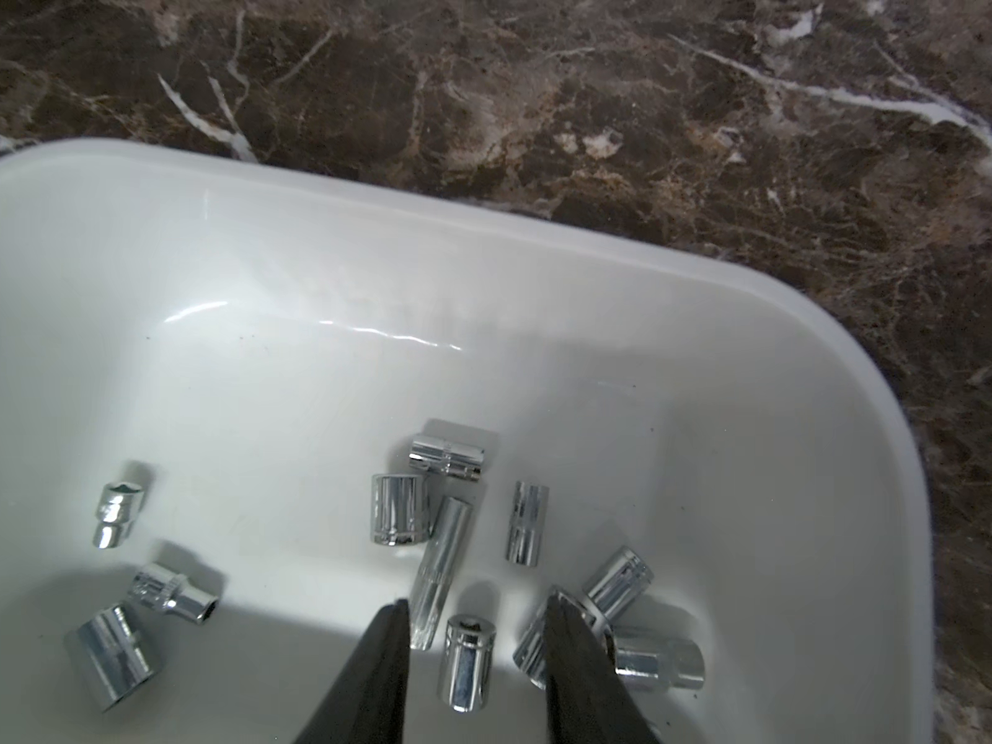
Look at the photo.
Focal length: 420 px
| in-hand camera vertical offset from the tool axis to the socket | Down 0.05 meters |
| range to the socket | 0.13 meters |
